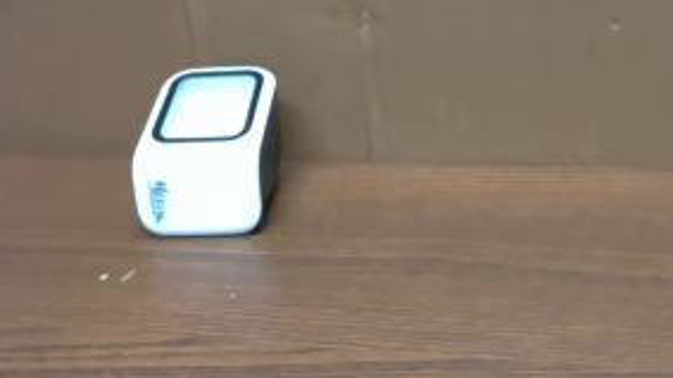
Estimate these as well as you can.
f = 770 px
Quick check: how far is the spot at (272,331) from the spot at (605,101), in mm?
distance from the spot at (272,331) to the spot at (605,101) is roughly 316 millimeters
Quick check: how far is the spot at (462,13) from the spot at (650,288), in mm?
distance from the spot at (462,13) to the spot at (650,288) is roughly 258 millimeters
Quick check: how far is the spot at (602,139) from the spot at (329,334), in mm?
distance from the spot at (602,139) to the spot at (329,334) is roughly 291 millimeters
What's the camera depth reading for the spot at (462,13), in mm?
In camera coordinates, the spot at (462,13) has a depth of 585 millimeters.
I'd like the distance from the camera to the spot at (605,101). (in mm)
Looking through the camera, the spot at (605,101) is about 581 millimeters away.
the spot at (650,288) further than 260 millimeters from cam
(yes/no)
Yes
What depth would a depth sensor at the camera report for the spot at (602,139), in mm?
From the lens, the spot at (602,139) is about 593 millimeters away.
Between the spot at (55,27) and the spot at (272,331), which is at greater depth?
Between the spot at (55,27) and the spot at (272,331), the greater distance from the camera belongs to the spot at (55,27).
